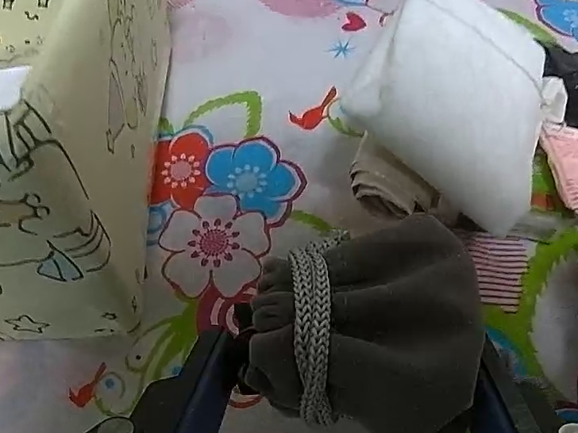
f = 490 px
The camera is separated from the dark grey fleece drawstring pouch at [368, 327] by 10.0 centimeters.
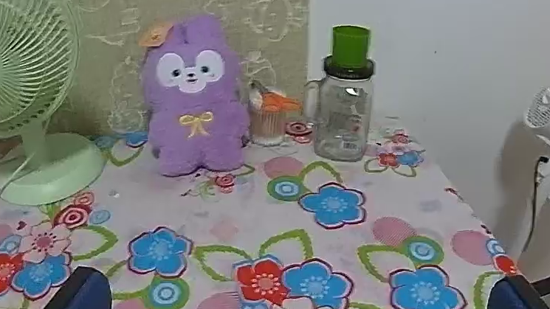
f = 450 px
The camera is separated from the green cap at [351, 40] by 58.5 centimeters.
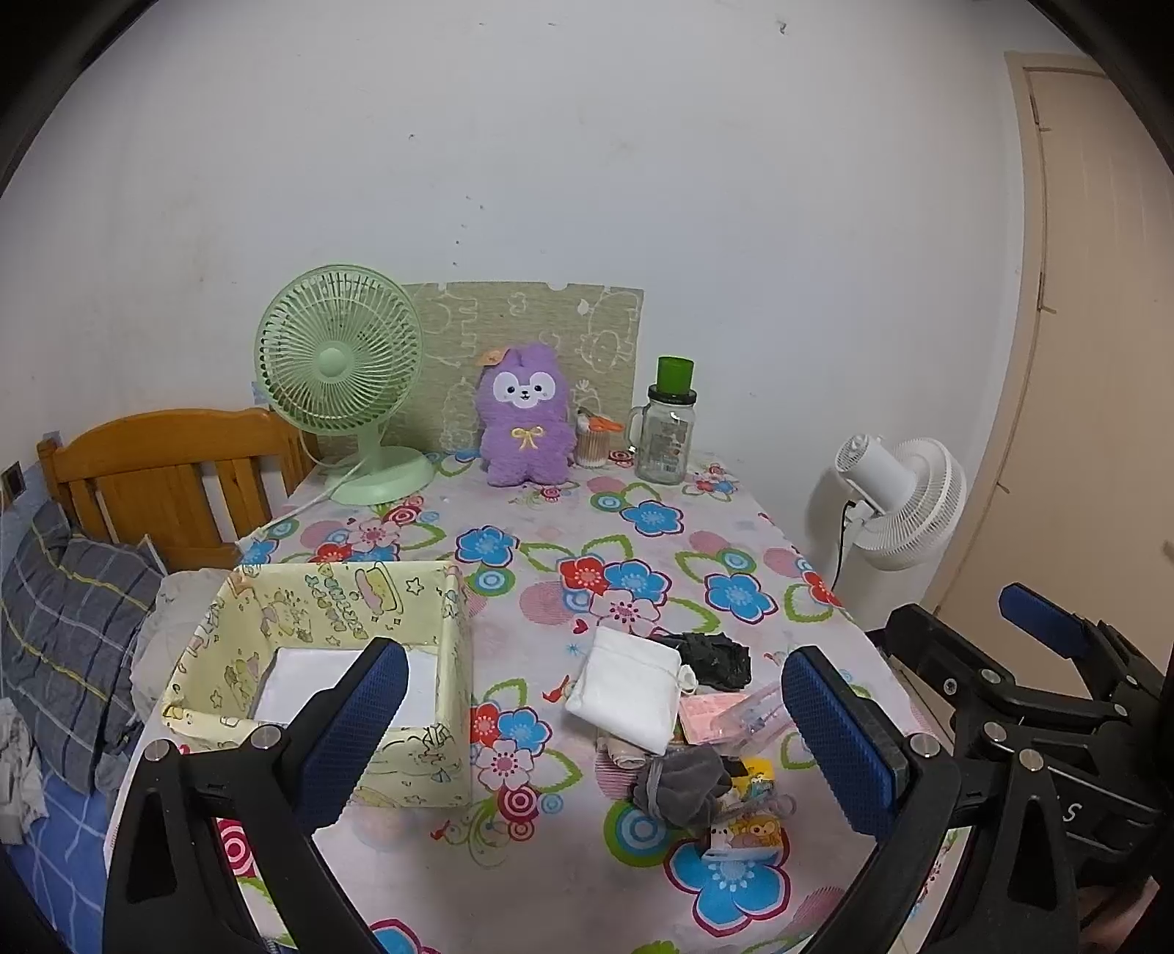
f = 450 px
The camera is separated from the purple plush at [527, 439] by 62.7 centimeters.
